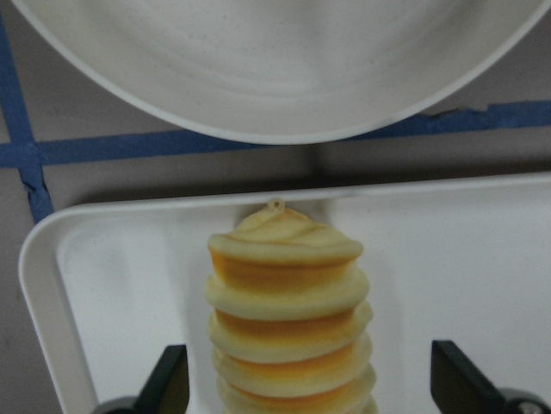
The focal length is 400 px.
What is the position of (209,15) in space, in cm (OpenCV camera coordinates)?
(-2.5, -6.7, 14.1)

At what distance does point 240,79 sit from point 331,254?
70 millimetres

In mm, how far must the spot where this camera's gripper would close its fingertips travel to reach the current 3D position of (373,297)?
41

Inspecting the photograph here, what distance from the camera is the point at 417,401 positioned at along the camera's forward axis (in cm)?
19.8

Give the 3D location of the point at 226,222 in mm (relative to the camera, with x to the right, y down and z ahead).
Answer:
(-23, 8, 169)

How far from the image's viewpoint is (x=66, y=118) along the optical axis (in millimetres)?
158

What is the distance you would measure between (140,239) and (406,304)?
0.401 ft

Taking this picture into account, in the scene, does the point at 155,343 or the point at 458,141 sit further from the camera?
the point at 155,343

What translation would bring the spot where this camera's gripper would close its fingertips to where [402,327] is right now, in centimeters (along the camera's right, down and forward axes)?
(4.6, -0.3, 2.5)

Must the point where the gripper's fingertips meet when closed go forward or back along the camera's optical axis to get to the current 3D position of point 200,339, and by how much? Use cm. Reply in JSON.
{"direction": "forward", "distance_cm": 3.0}

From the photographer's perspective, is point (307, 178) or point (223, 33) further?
point (307, 178)

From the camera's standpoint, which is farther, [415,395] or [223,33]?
[415,395]

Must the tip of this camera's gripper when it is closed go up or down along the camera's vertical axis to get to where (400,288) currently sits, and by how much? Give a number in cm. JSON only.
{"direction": "up", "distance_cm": 2.2}

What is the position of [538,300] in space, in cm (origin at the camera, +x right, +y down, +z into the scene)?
(11.6, 4.3, 17.8)

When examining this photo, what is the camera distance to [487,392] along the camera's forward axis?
4.36 inches

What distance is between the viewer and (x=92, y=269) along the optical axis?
0.178 meters

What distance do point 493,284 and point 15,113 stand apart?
21.3 cm

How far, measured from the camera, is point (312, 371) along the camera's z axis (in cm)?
14.1

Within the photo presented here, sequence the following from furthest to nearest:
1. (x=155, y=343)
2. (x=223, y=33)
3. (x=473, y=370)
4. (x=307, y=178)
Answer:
(x=155, y=343), (x=307, y=178), (x=223, y=33), (x=473, y=370)

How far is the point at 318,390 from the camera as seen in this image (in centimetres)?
14.1

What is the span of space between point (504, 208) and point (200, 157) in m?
0.127

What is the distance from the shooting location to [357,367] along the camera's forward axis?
0.148 m

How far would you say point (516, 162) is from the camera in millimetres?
160

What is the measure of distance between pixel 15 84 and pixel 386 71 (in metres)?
0.142

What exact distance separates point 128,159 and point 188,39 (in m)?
0.055

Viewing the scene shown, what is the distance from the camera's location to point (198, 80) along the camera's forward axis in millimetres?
141

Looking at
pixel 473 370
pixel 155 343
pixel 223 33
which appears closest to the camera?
pixel 473 370
